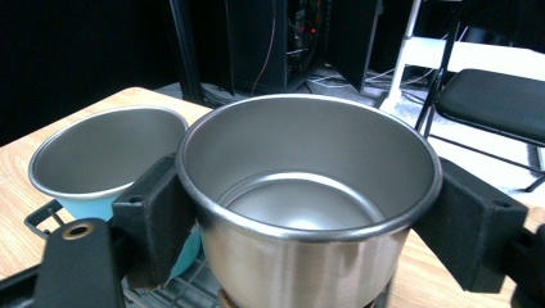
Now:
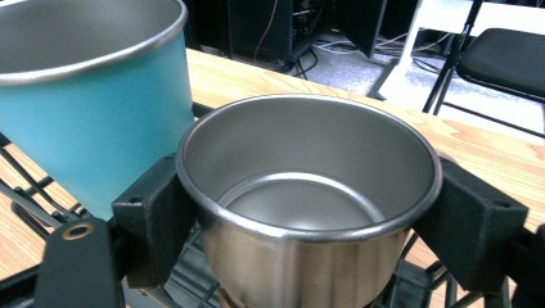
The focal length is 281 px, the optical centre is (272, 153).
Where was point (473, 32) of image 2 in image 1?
[454, 69]
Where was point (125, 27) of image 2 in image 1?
[150, 126]
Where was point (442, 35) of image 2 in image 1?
[427, 70]
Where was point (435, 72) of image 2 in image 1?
[422, 104]
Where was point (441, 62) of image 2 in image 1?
[427, 94]
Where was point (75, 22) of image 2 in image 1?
[116, 125]
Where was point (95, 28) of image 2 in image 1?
[129, 128]
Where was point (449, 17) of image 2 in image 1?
[431, 55]
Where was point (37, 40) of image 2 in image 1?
[93, 141]
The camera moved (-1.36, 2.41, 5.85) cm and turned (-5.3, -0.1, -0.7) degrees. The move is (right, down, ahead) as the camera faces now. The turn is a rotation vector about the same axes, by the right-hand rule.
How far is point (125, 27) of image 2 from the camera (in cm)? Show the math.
In image 1: (150, 126)
Lens distortion: small
Corrected for the turn = (150, 126) rotated by (5.3, 0.1, 0.7) degrees = (149, 98)
Shift in y = 98 − 27 = 71 px
Pixels from centre = 98 − 153 = -55 px
Depth = (focal length × move down − pixels from centre × move ahead) ÷ shift = (281 × 2.41 − (-55) × 5.85) ÷ 71 = (677.21 − (-321.75)) ÷ 71 = 998.96 ÷ 71 = 14.1 cm
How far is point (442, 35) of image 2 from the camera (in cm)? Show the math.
In image 1: (427, 70)
Lens distortion: small
Corrected for the turn = (427, 70) rotated by (5.3, 0.1, 0.7) degrees = (434, 43)
Shift in x = 434 − 442 = -8 px, too small to triangulate
Estimated depth ≈ 167.6 cm
